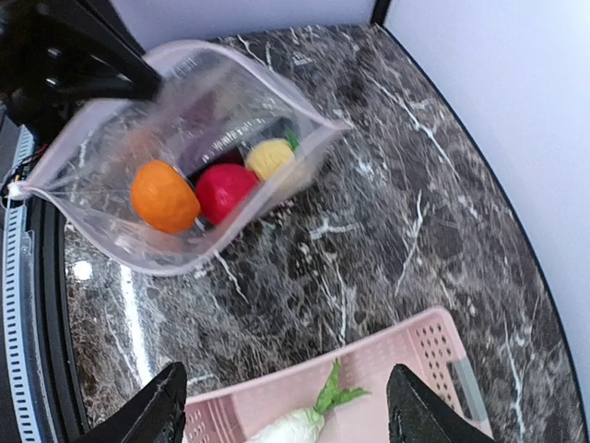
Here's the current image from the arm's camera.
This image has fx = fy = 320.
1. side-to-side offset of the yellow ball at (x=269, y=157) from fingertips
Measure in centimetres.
left by 2.1
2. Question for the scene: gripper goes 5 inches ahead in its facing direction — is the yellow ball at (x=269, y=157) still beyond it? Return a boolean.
true
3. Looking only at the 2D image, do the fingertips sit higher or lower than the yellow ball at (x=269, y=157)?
lower
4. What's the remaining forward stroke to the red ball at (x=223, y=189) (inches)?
9.4
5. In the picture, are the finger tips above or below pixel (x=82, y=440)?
above
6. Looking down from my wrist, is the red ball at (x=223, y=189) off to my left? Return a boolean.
true
